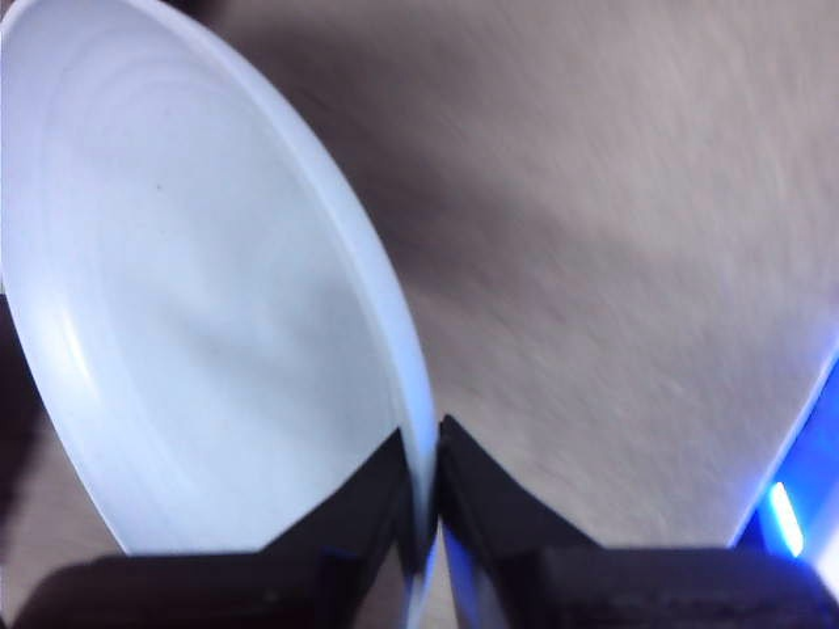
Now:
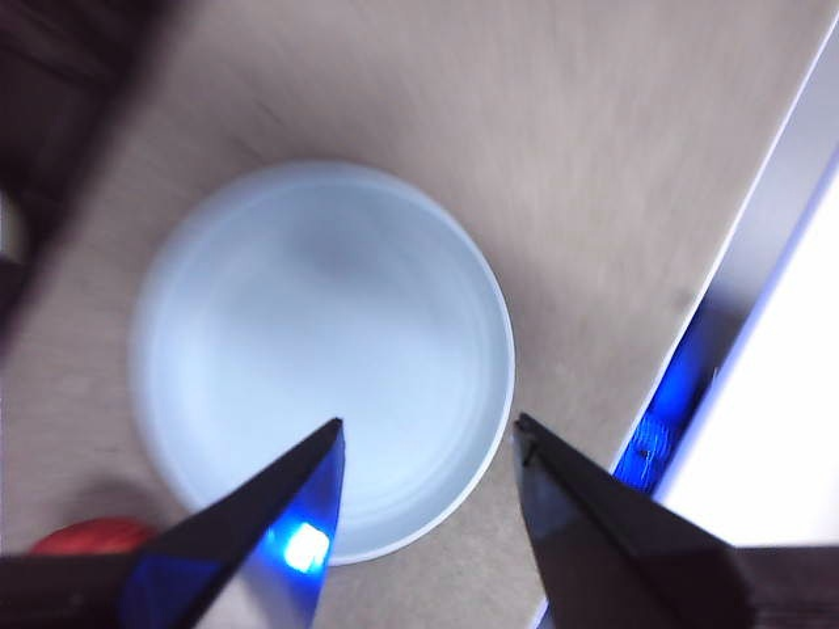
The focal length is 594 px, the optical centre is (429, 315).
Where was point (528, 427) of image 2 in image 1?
on the gripper
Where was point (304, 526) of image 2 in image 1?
on the gripper
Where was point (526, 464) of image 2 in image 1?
on the gripper
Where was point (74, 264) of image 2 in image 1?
hidden
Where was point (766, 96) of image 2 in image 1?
out of view
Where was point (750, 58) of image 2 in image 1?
out of view
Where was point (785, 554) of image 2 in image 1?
on the gripper
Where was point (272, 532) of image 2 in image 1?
on the gripper
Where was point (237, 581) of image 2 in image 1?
on the gripper
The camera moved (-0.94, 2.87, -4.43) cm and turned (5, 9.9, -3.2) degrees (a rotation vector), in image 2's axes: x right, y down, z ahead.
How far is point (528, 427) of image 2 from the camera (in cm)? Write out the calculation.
In image 1: it moves with the camera, so can't triangulate
Estimated depth ≈ 12.3 cm
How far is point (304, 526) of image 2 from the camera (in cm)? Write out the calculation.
In image 1: it moves with the camera, so can't triangulate
Estimated depth ≈ 10.0 cm
